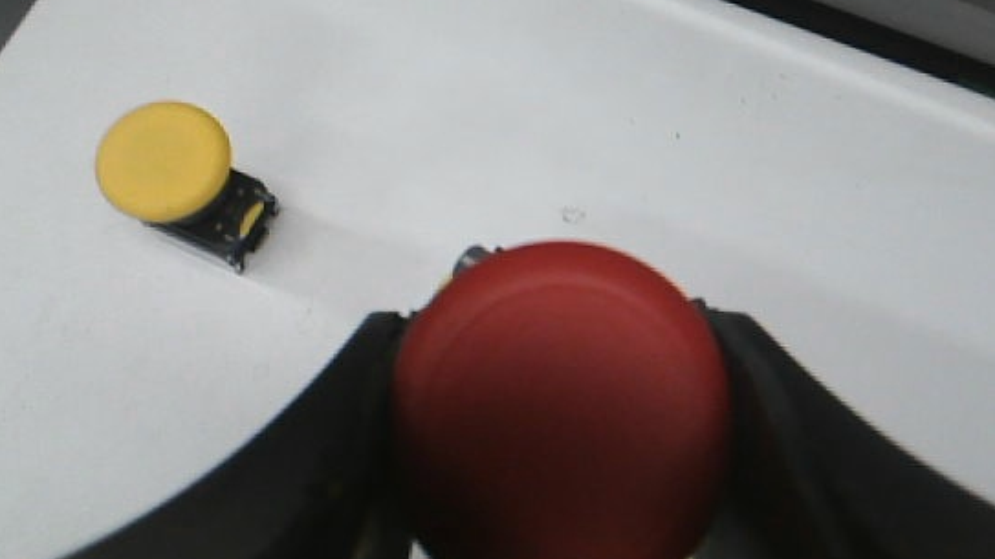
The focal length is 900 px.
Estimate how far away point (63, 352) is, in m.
0.32
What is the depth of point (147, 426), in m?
0.31
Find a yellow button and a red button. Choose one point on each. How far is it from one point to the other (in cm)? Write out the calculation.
Yellow button: pixel (164, 158), depth ~ 27.0 cm
Red button: pixel (561, 416), depth ~ 8.9 cm
Offset in the image plane ~ 11.9 cm
Depth offset = 27.0 - 8.9 = 18.1 cm
Total distance = sqrt(offset in the image plane**2 + depth offset**2) = sqrt(11.9**2 + 18.1**2) = 21.7 cm
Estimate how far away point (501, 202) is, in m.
0.35
